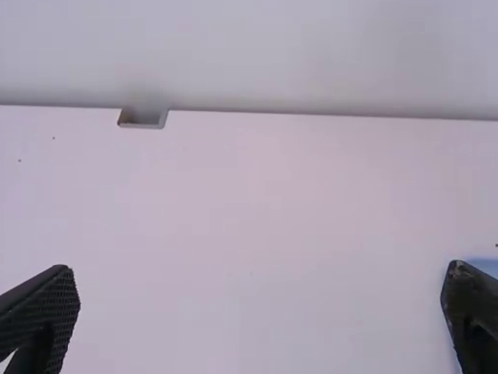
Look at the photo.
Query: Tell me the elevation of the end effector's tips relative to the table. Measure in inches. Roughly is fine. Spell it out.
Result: eleven inches
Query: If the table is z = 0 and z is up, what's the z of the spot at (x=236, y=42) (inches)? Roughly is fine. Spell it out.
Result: four inches
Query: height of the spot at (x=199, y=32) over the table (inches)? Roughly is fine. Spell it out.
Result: four inches
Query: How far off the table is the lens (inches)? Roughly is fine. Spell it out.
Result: fifteen inches
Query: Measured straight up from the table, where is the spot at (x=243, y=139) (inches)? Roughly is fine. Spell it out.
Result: zero inches
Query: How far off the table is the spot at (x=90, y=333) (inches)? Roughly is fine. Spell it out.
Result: zero inches
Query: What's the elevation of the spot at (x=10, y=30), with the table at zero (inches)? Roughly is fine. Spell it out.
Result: four inches
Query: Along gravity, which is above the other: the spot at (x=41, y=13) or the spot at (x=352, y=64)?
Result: the spot at (x=41, y=13)
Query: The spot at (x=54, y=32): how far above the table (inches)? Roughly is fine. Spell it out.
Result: four inches
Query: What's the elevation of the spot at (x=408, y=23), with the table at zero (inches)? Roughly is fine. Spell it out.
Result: five inches
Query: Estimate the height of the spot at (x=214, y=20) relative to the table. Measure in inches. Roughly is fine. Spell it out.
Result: five inches
